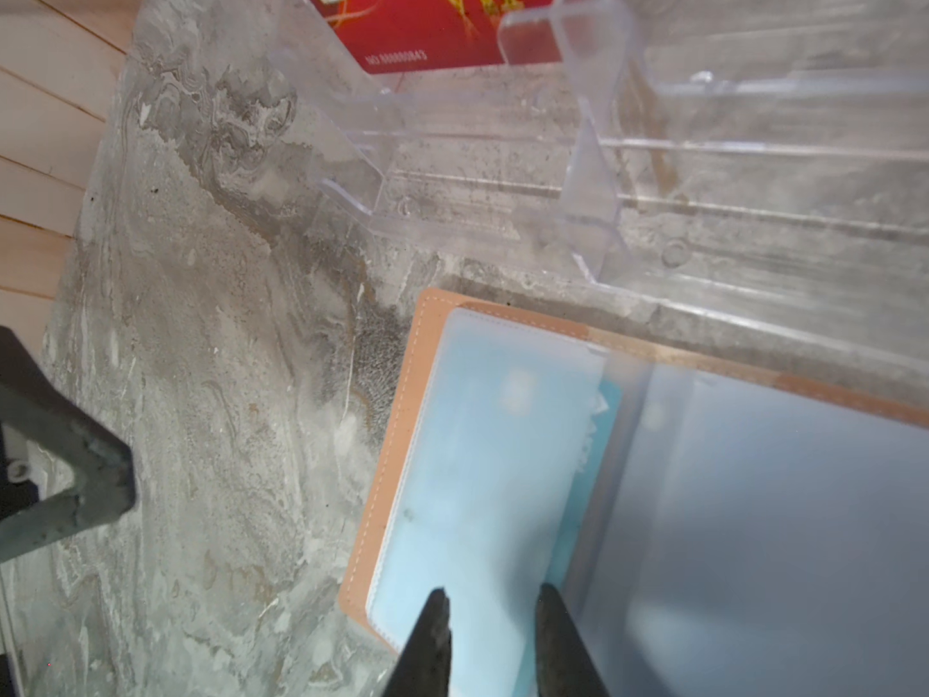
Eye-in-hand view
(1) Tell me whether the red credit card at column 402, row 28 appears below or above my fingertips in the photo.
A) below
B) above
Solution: B
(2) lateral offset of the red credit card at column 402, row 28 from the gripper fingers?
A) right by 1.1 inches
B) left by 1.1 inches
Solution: B
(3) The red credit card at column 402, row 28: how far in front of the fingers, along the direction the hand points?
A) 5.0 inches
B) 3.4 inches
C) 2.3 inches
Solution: B
